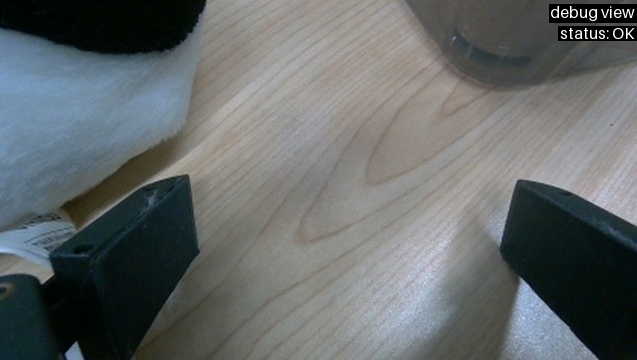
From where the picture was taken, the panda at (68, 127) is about 0.063 metres away.
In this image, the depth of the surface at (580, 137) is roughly 0.114 metres.
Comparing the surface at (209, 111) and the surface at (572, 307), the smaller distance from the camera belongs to the surface at (572, 307).
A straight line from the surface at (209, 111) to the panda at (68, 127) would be 0.057 metres long.
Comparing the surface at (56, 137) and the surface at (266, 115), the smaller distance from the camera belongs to the surface at (56, 137).
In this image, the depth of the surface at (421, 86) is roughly 0.122 metres.
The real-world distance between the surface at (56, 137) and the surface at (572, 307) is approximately 0.110 metres.
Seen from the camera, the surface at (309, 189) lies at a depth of 0.104 metres.
